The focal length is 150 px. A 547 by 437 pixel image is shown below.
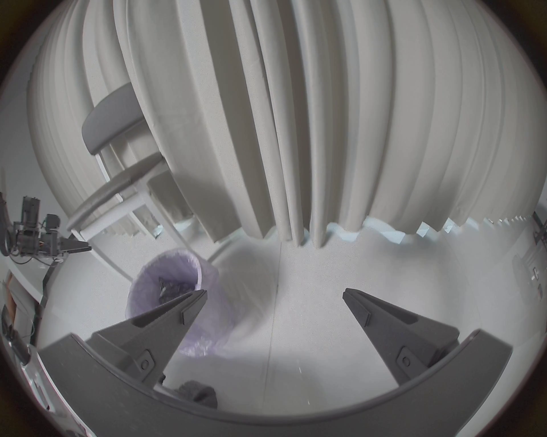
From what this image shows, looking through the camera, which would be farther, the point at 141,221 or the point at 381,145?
the point at 141,221

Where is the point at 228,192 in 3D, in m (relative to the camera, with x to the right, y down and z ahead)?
(-0.177, -0.103, 0.565)

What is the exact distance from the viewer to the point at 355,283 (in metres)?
0.436

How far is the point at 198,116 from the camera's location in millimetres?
366

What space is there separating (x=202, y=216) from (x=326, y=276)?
0.519 meters

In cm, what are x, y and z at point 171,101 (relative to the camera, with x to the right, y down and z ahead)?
(-29.3, -33.7, 30.0)

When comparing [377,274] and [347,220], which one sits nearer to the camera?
[377,274]

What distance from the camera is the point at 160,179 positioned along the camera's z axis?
0.630 metres

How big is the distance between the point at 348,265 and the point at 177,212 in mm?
911

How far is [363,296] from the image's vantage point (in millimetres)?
73

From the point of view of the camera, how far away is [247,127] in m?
0.369

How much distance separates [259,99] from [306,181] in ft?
0.840

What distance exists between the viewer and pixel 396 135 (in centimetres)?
32.2

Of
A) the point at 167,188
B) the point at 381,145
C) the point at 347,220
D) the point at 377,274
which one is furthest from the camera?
the point at 167,188

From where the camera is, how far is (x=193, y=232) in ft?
2.492

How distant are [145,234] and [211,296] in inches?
35.24

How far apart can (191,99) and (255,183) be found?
1.106 ft

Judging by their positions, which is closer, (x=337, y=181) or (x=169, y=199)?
(x=337, y=181)

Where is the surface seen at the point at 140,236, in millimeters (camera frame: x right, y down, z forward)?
(-938, 130, 819)

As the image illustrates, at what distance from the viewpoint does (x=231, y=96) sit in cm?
29.4

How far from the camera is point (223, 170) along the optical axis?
0.492 m

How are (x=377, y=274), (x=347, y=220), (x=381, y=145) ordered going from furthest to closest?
1. (x=347, y=220)
2. (x=377, y=274)
3. (x=381, y=145)

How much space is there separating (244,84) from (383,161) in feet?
1.555
